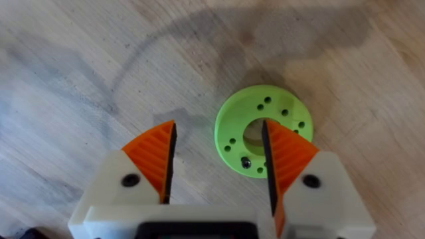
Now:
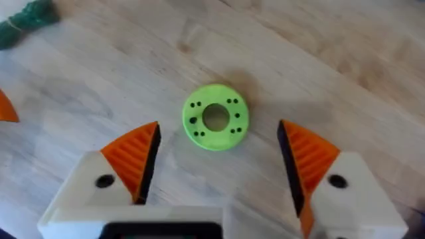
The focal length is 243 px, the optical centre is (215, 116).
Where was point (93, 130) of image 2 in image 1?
[87, 125]
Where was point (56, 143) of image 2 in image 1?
[32, 129]
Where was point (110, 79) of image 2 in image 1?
[121, 60]
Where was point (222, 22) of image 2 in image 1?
[317, 11]
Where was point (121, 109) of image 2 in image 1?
[131, 107]
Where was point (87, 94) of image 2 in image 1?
[83, 73]
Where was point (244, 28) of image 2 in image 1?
[348, 29]
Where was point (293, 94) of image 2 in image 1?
[375, 142]
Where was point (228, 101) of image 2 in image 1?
hidden
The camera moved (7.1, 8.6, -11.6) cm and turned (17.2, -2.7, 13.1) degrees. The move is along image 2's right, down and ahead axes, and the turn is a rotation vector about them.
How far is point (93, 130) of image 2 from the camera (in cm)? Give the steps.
In image 1: (87, 125)
Lens distortion: small
With the camera's turn undone = (87, 125) rotated by (-17.2, 2.7, -13.1) degrees = (106, 229)
Shift in y = 229 − 130 = 99 px
Pixels from centre = 229 − 116 = 113 px
Depth = (focal length × move down − pixels from centre × move ahead) ÷ shift = (243 × 8.6 − 113 × (-11.6)) ÷ 99 = (2089.8 − (-1310.8)) ÷ 99 = 3400.6 ÷ 99 = 34.3 cm
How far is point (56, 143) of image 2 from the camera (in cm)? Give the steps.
In image 1: (32, 129)
Lens distortion: small
With the camera's turn undone = (32, 129) rotated by (-17.2, 2.7, -13.1) degrees = (51, 247)
Shift in y = 247 − 143 = 104 px
Pixels from centre = 247 − 116 = 131 px
Depth = (focal length × move down − pixels from centre × move ahead) ÷ shift = (243 × 8.6 − 131 × (-11.6)) ÷ 104 = (2089.8 − (-1519.6)) ÷ 104 = 3609.4 ÷ 104 = 34.7 cm
